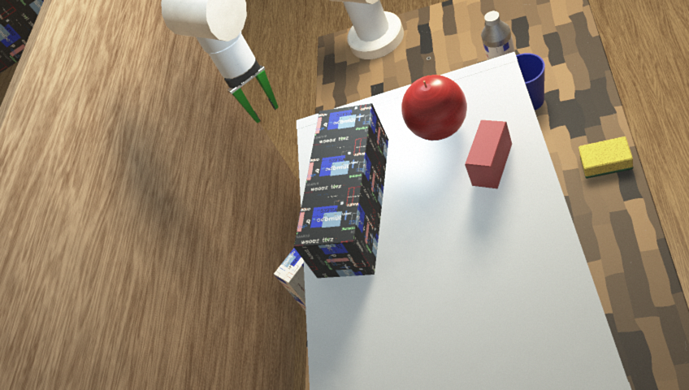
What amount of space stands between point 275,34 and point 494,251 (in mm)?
2345

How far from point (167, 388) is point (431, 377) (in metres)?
0.822

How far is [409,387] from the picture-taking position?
71.1cm

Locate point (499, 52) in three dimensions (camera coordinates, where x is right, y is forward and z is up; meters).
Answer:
(0.328, 1.492, 0.302)

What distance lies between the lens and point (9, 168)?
1.091 metres

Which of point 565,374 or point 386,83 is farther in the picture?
point 386,83

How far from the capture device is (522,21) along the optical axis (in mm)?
1624

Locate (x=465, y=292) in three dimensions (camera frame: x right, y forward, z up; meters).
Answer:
(0.129, 0.751, -0.104)

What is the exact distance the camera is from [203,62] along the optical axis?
184.1 cm

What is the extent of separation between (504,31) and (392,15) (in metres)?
0.364

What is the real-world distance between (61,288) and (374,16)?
93.8cm

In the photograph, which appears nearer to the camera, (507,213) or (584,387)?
(584,387)

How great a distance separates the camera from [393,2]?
2.802 metres

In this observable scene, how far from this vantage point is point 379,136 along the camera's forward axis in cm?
87.4

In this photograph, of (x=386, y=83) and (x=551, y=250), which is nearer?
(x=551, y=250)

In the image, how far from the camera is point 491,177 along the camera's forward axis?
798 mm

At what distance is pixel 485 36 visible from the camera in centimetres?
147.9
